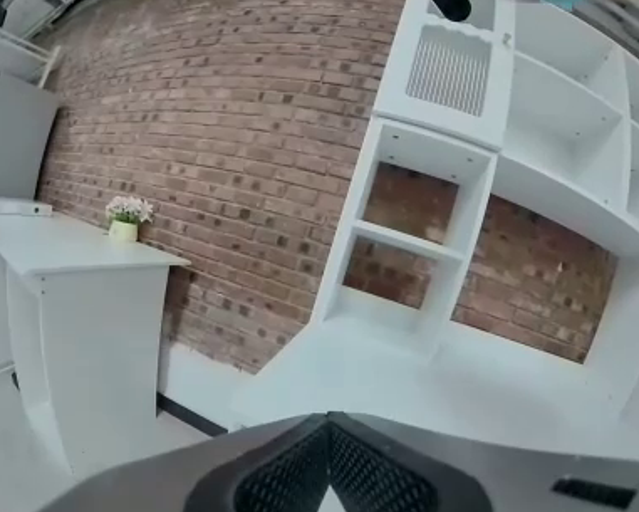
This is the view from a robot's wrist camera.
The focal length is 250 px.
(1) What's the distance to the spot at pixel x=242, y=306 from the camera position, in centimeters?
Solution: Roughly 91.1 cm.
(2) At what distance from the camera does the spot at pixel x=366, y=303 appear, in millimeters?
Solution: Roughly 746 mm.
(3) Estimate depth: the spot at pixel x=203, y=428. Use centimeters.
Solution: Roughly 93.3 cm.
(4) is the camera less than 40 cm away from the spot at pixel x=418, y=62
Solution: No.
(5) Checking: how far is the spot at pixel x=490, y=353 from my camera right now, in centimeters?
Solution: Roughly 67.0 cm.
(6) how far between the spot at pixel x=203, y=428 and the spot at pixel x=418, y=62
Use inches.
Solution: Roughly 59.3 in.
